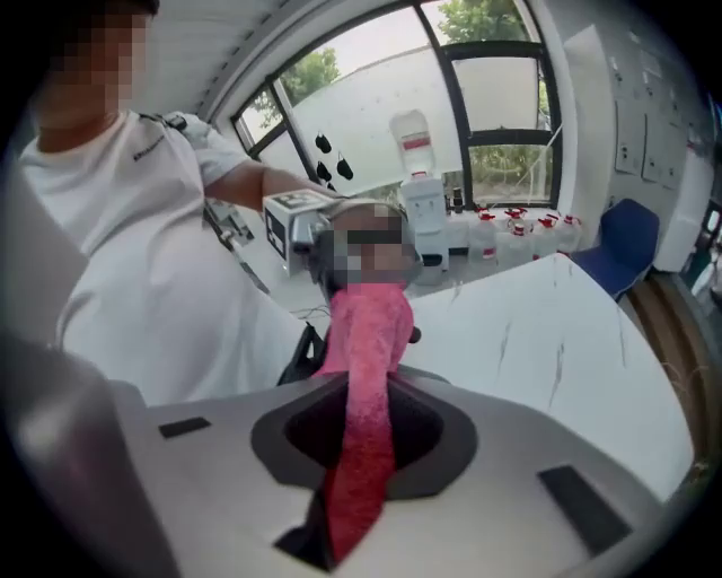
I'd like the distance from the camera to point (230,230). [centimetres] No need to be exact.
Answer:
Approximately 191 cm.
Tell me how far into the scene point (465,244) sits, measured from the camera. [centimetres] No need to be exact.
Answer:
151 cm.
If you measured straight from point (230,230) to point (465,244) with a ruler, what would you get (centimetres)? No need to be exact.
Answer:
288 cm
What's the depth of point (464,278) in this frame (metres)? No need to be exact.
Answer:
About 1.39 m.
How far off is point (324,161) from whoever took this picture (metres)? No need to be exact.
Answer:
Point (324,161) sits about 1.74 m away.
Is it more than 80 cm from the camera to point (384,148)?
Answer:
yes
